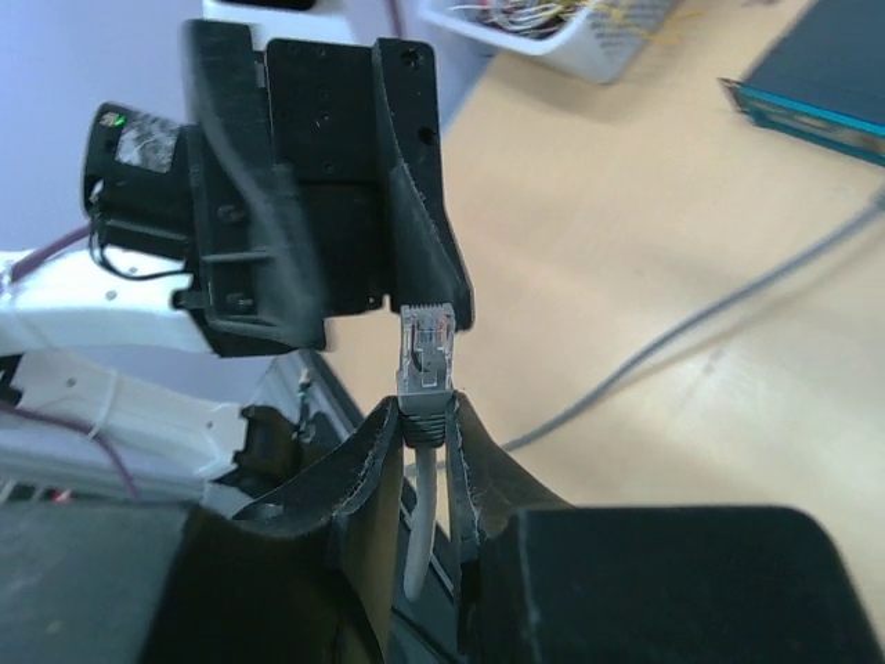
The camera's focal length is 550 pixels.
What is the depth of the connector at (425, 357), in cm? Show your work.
Real size ≈ 3.6 cm
Endpoints: (422, 447), (428, 306)
Size in the image = √((428 − 422)² + (447 − 306)²) = 141 px
Distance = focal length × real size / size in the image = 550 × 3.6 / 141 = 14.0 cm
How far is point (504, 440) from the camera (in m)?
0.486
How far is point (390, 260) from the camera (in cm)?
20.0
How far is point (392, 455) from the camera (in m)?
0.106
